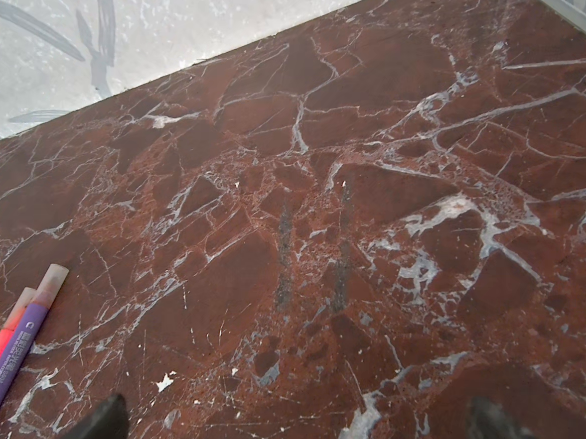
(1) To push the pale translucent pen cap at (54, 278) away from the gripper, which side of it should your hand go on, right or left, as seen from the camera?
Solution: right
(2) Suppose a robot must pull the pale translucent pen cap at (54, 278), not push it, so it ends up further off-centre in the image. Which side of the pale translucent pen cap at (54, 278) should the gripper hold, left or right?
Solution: left
